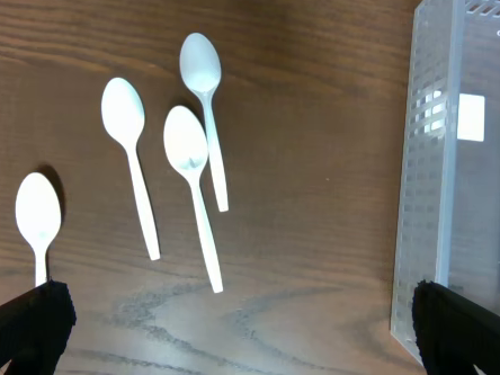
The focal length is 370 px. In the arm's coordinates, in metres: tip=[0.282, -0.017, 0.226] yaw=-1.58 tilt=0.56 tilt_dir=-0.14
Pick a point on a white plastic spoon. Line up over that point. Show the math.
White plastic spoon: at (36, 201)
Where the gripper would land: (215, 237)
Gap right in the image: about -0.156 m
Gap up in the image: about 0.032 m
Image right, in the arm's axes = (cos(yaw), sin(yaw)) = (cos(-1.58), sin(-1.58)) = (-0.009, -1.000)
Image up, in the arm's axes = (-sin(yaw), cos(yaw)) = (1.000, -0.009)
Move = gap right * image right + gap up * image up = -0.156 * (-0.009, -1.000) + 0.032 * (1.000, -0.009) = (0.033, 0.156) m
Goal = tip + move = (0.282, -0.017) + (0.033, 0.156) = (0.315, 0.139) m
Length of the move = sqrt(0.033^2 + 0.156^2) = 0.159 m
Lined up before moving (within 0.02 m)? 0.159 >= 0.02, so no
